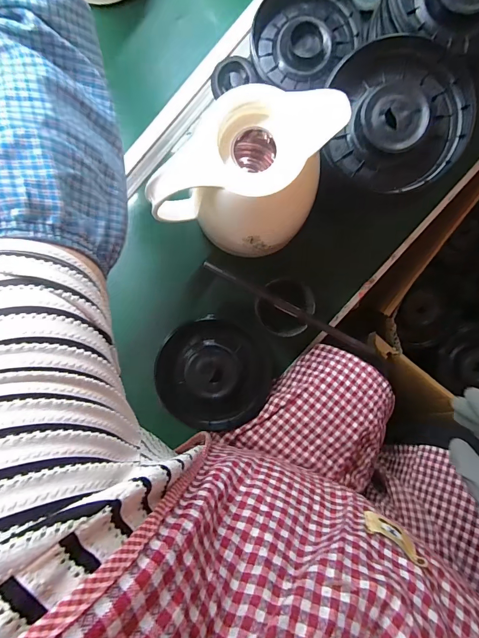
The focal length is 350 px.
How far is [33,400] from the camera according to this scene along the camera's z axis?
166 mm

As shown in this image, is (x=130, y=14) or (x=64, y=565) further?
(x=130, y=14)

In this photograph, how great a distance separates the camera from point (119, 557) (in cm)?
14.5

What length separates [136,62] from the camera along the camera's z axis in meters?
0.508

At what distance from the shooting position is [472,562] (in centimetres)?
41.1

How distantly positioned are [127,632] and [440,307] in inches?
25.89

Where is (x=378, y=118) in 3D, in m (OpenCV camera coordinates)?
(0.131, -0.189, 0.331)

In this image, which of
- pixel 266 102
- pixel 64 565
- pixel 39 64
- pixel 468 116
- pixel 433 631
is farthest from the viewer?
pixel 468 116

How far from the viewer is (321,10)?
459mm

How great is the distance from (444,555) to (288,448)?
0.226 meters

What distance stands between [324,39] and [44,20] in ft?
1.156

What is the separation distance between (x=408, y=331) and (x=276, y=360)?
299mm

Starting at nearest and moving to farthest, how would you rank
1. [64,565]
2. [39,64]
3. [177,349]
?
[64,565] → [39,64] → [177,349]

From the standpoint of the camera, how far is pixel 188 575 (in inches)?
6.63

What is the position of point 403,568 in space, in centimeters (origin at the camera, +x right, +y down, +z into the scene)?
(10.7, 16.4, 23.1)

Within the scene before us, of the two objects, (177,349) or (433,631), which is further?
(177,349)

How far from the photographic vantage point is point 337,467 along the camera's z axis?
1.387ft

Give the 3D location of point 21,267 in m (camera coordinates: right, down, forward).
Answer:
(-0.125, -0.029, 0.201)

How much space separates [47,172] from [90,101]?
9.3cm

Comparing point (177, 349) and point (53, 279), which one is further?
point (177, 349)

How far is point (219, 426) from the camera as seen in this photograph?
17.70 inches

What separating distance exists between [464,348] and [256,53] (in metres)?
0.601

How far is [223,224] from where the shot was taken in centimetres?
35.2
